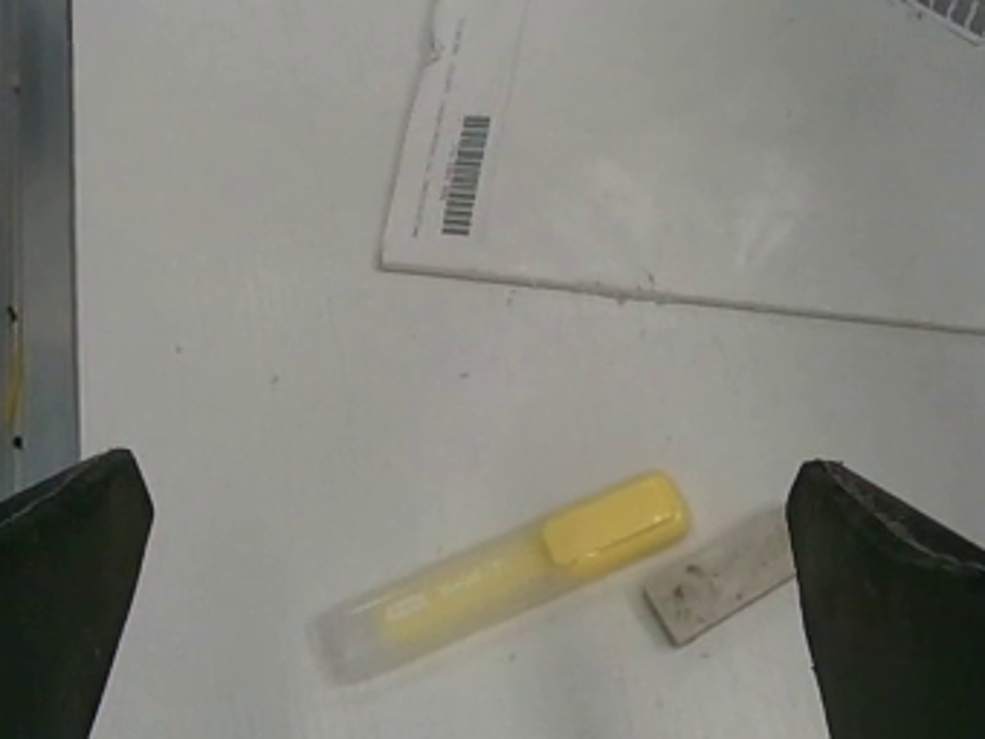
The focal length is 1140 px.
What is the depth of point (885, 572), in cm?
11.5
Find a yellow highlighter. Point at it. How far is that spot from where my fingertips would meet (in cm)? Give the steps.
Where the fingertips would meet: at (465, 488), depth ≈ 14.9 cm
Yellow highlighter: at (464, 592), depth ≈ 34.6 cm
Ahead = object depth − fingertip depth = 34.6 − 14.9 = 19.7 cm
Right of the fingertips ≈ -0.8 cm
Down from the fingertips ≈ 5.4 cm
Total distance = √(ahead² + right² + down²) = √(19.7² + (-0.8)² + 5.4²) = 20.4 cm
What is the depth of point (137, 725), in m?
0.348
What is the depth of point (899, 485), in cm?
36.2
